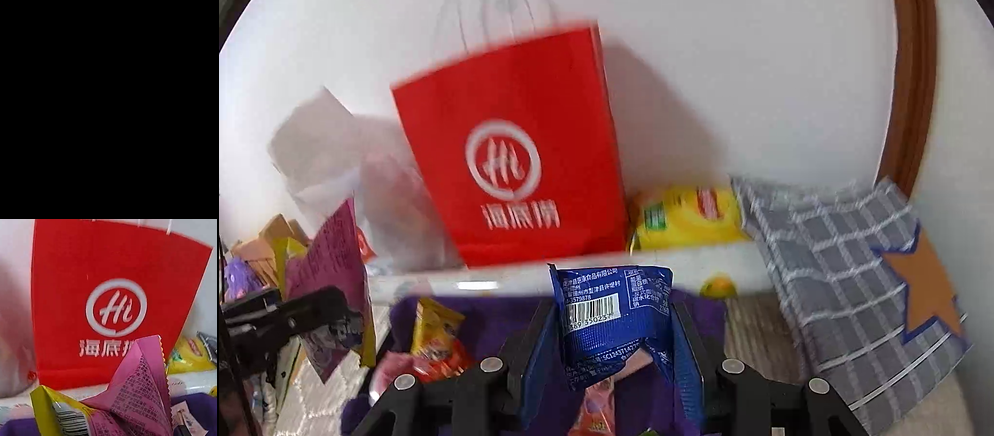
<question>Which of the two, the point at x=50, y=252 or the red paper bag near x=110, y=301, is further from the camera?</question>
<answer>red paper bag near x=110, y=301</answer>
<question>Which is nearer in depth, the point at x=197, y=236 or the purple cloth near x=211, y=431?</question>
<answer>purple cloth near x=211, y=431</answer>
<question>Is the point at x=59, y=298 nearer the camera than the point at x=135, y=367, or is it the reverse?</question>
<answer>point at x=135, y=367</answer>
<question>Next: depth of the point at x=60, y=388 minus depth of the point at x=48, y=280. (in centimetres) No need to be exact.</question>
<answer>8</answer>
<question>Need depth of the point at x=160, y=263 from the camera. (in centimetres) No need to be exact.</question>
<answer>25</answer>
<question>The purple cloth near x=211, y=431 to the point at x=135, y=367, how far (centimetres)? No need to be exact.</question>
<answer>26</answer>
